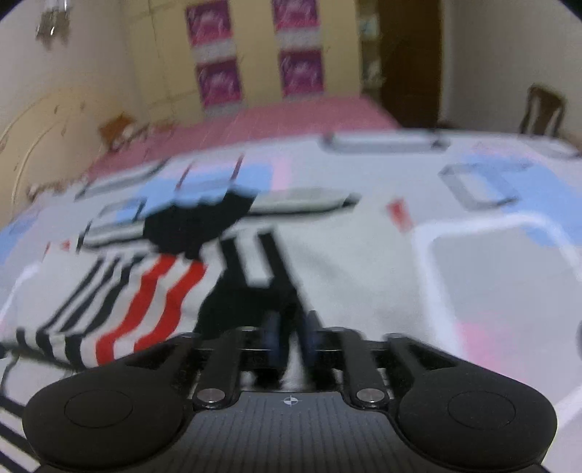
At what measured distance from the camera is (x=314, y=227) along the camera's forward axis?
272mm

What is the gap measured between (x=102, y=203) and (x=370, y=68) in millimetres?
2966

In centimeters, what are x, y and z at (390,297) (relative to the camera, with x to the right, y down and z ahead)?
(8.0, 3.7, 20.5)

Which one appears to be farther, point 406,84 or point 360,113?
point 406,84

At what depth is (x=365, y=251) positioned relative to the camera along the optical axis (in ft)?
0.794

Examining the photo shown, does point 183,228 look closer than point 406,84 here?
Yes

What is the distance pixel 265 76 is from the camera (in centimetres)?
206.5

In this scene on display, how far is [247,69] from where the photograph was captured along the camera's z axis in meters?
2.008

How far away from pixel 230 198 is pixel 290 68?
2.305 meters

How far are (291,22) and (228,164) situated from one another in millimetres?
2237

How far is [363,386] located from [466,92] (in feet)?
11.165

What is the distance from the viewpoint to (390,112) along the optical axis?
270.9cm

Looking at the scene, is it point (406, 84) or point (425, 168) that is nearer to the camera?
point (425, 168)

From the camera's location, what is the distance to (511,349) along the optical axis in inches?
6.03

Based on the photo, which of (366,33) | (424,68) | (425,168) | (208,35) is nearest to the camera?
(425,168)

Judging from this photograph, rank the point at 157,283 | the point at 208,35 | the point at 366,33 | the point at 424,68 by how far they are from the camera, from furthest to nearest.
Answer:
the point at 424,68 > the point at 366,33 > the point at 208,35 > the point at 157,283

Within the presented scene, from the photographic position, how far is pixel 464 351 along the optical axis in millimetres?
165

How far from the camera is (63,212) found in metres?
0.439

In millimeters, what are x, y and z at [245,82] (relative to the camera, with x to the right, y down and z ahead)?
(-408, -1532, 2088)

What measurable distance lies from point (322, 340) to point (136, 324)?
17.8 centimetres

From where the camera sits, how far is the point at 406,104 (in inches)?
104.12

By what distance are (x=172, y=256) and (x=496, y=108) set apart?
294.6 cm

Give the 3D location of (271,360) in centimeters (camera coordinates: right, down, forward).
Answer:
(-0.7, 3.9, 9.2)
